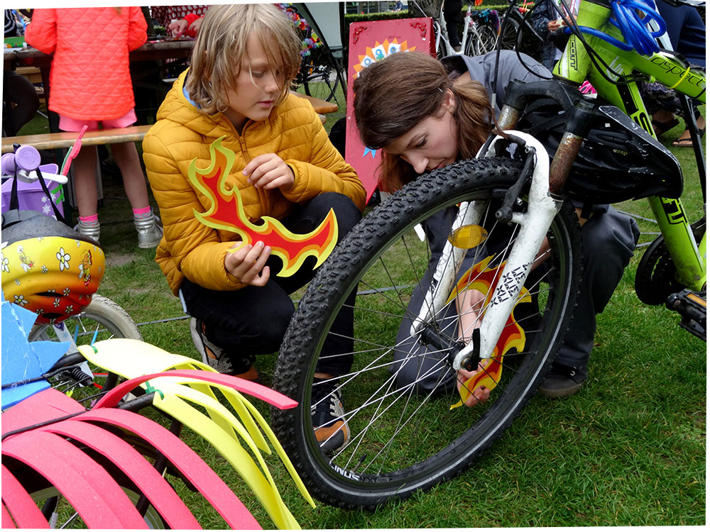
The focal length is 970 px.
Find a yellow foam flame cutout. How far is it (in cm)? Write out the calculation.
Pixel: (506, 337)
Edge pixels: (490, 256), (490, 389)
Apparent span = 389 - 256 = 133 px
Real span: about 24.5 cm
Distance = focal length * real span / apparent span = 970 * 24.5 / 133 = 178.7 cm
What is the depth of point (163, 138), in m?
1.806
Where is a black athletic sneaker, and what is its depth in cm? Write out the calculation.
Pixel: (329, 415)
Edge pixels: (323, 379), (334, 451)
Apparent span = sqrt((334 - 323)^2 + (451 - 379)^2) = 73 px
Real span: about 13.9 cm
Distance = focal length * real span / apparent span = 970 * 13.9 / 73 = 184.7 cm
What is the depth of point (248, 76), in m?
1.745
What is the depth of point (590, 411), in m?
1.913
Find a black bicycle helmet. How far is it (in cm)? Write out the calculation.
Pixel: (607, 155)
Edge pixels: (522, 115), (681, 189)
Apparent span = sqrt((681 - 522)^2 + (189 - 115)^2) = 175 px
Real span: about 29.6 cm
Distance = focal length * real span / apparent span = 970 * 29.6 / 175 = 164.1 cm
